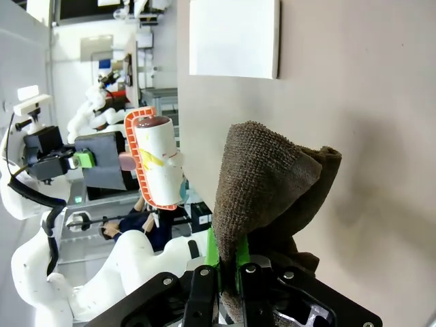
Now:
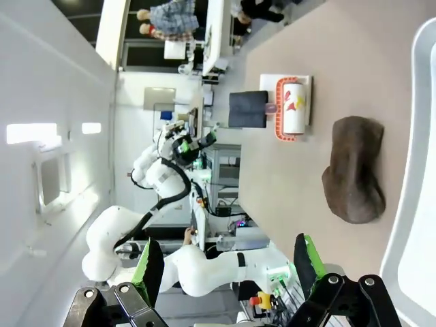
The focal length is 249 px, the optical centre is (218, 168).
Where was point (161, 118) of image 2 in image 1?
[100, 67]
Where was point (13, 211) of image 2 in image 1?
out of view
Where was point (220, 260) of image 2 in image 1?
[168, 255]
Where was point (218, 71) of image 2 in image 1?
[156, 12]
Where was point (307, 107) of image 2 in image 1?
[273, 53]
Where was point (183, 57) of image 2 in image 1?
[118, 2]
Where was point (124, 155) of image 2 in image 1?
[66, 114]
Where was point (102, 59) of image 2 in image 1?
[33, 18]
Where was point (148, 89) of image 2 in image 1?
[84, 40]
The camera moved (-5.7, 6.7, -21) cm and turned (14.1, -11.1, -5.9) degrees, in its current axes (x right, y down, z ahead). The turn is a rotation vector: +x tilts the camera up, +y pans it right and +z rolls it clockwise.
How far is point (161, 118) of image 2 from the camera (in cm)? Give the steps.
Same point in image 1: (100, 67)
Lens distortion: too large to triangulate
Depth by eye ≈ 557.4 cm
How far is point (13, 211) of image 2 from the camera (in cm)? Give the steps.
Same point in image 1: out of view, so can't triangulate
Depth by eye ≈ 166.3 cm
